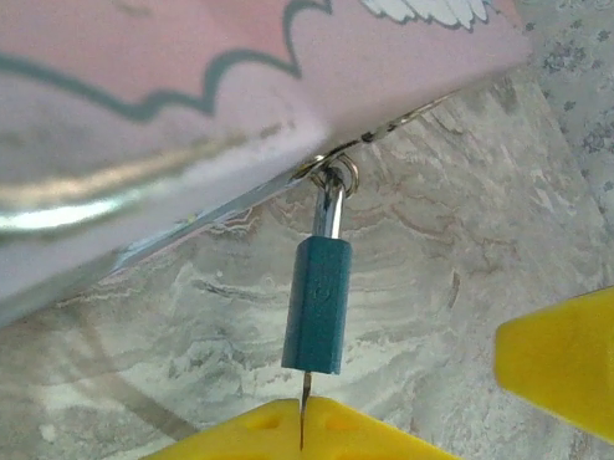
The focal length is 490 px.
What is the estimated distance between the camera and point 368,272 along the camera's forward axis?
0.174m

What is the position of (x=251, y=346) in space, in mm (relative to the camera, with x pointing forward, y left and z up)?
(122, 14, -29)

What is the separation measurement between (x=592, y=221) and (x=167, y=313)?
0.534 metres

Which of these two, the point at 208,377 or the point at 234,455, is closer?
the point at 234,455

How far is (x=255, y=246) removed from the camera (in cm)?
13.7

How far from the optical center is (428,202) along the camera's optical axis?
23.5 centimetres

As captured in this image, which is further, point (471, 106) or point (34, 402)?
point (471, 106)

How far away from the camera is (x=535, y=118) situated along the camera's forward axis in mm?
506

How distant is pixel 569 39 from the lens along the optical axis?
632 millimetres

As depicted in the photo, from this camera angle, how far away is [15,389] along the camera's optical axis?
0.264 ft

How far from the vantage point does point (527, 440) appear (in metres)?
0.218

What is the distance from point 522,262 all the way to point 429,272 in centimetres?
12.8

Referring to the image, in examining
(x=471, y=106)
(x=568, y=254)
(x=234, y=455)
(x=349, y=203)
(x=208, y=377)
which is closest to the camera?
(x=234, y=455)

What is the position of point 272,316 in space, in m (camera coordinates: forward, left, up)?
(0.132, 0.009, -0.023)

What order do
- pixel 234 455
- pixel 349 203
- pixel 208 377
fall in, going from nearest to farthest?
1. pixel 234 455
2. pixel 208 377
3. pixel 349 203

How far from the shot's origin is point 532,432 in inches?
8.86

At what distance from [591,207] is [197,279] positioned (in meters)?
0.558

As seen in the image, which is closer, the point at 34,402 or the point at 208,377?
the point at 34,402

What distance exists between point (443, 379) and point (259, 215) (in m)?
0.099

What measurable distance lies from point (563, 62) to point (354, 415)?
2.267 ft

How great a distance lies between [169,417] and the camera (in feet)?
0.325

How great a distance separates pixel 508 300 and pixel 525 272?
0.045 meters

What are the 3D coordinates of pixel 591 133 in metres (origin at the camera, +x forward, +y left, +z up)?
(0.637, -0.366, 0.124)
